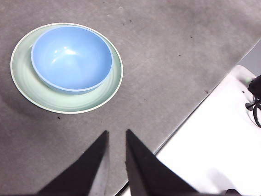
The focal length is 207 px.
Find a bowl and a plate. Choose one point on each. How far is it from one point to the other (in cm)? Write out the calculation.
Bowl: at (72, 57), depth ≈ 41.3 cm
Plate: at (110, 83), depth ≈ 39.8 cm
Gap across the image ≈ 9.2 cm
Depth gap = 41.3 - 39.8 = 1.5 cm
Distance = sqrt(gap across the image^2 + depth gap^2) = sqrt(9.2^2 + 1.5^2) = 9.3 cm
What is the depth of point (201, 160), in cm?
38.2
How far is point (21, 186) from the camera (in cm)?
29.6
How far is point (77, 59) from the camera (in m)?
0.414
